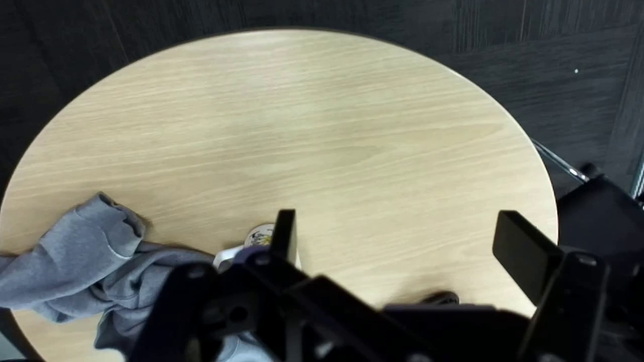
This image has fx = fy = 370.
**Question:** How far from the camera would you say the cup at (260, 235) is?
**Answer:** ~0.516 meters

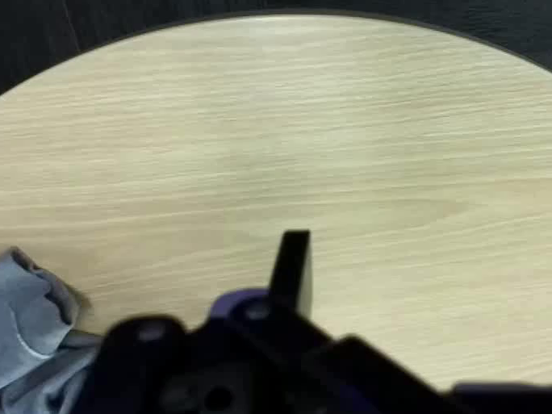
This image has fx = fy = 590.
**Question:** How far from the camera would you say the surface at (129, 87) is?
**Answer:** ~0.470 meters

